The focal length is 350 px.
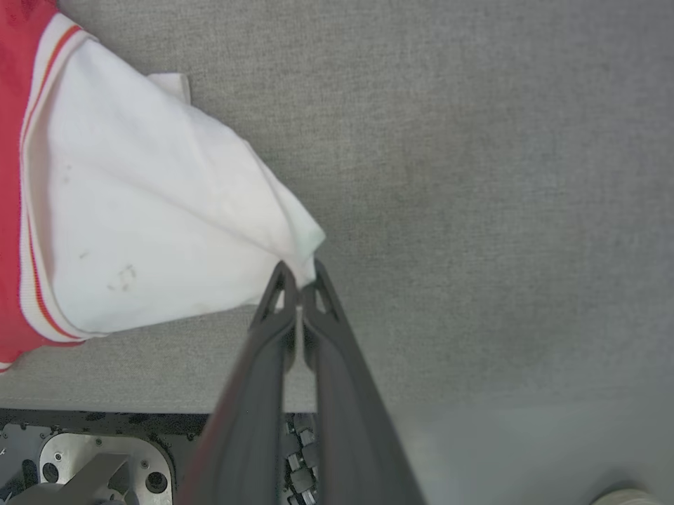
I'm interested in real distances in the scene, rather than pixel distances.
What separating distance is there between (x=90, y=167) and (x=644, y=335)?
0.860 ft

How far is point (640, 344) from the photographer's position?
0.175 m

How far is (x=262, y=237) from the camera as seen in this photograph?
11.7 cm

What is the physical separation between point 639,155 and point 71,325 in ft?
0.855

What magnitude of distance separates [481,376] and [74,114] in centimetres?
22.0

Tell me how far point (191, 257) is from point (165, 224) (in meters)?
0.017

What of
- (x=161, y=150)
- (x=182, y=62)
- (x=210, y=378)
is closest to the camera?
(x=161, y=150)

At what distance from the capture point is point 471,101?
0.155 metres

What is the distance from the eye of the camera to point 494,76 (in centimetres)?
15.4

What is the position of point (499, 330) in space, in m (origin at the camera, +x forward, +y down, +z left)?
(0.172, 0.037, -0.077)

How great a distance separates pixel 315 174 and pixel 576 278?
0.129 m

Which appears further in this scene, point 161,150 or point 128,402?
point 128,402

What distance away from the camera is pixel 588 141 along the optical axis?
0.158 metres

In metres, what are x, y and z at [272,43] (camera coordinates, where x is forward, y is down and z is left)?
(0.148, -0.094, 0.029)

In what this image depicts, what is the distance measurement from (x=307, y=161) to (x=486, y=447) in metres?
0.184

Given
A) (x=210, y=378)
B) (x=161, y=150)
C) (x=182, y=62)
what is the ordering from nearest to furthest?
(x=161, y=150), (x=182, y=62), (x=210, y=378)

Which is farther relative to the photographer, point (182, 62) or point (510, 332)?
point (510, 332)

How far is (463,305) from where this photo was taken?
170mm

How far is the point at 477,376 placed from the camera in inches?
6.99

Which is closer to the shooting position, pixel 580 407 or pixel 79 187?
pixel 79 187

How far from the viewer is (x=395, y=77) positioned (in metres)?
0.153

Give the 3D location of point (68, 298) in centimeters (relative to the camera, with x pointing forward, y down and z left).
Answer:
(13.0, 2.0, 11.3)

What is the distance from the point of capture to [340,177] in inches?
6.22
